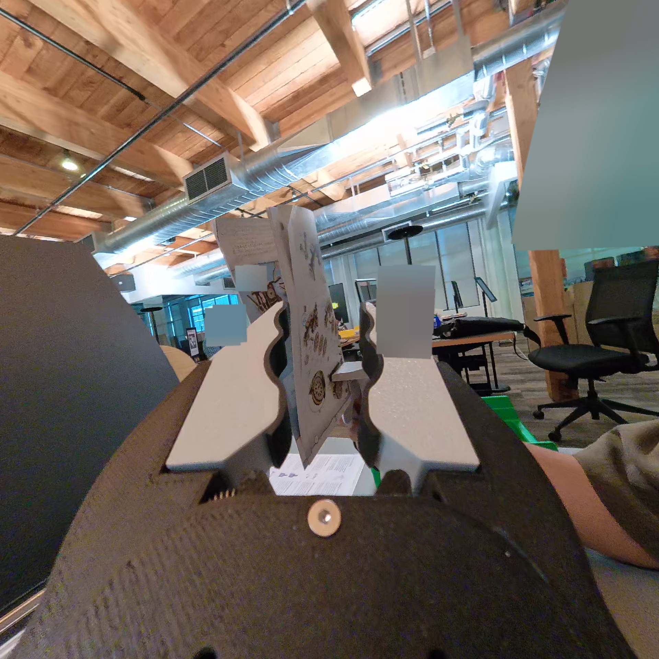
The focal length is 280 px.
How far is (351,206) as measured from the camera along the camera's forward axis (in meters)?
4.91

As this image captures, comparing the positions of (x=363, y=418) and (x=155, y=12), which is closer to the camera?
(x=363, y=418)

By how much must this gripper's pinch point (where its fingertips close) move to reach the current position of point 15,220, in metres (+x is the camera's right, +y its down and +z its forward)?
(-4.438, -1.531, 3.756)

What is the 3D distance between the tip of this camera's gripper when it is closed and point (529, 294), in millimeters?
5182

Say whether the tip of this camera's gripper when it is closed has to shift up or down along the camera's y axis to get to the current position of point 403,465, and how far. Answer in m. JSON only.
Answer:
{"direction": "down", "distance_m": 0.047}

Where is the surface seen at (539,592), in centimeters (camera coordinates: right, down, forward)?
(3.2, 4.0, 4.2)

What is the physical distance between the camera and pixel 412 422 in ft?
0.24

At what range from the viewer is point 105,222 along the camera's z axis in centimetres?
462.4

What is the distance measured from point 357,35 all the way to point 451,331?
268.0 centimetres

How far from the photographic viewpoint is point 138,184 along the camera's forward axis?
3.94 meters

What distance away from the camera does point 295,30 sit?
7.535ft

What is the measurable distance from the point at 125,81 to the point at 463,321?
349.6 centimetres

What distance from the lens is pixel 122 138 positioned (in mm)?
2938

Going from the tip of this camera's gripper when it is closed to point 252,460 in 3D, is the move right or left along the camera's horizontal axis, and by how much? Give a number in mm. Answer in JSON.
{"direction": "left", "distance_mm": 18}

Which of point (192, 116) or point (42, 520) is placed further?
point (192, 116)

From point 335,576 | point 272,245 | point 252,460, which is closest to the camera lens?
point 335,576

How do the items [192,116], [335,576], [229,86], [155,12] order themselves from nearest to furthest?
[335,576] → [155,12] → [229,86] → [192,116]

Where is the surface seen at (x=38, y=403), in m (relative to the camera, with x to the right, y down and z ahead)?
(-0.294, 0.074, 0.279)

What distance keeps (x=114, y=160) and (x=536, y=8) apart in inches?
150.61

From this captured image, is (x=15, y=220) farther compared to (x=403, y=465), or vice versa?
(x=15, y=220)

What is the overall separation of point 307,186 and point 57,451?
5421 millimetres

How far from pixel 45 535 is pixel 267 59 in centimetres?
348.3

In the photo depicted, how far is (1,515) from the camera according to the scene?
0.730 ft

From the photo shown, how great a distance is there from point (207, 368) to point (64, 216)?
6.09 metres

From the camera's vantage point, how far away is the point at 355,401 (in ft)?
0.99

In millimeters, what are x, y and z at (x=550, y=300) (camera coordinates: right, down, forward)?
(1871, -243, 2346)

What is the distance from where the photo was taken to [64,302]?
1.209 ft
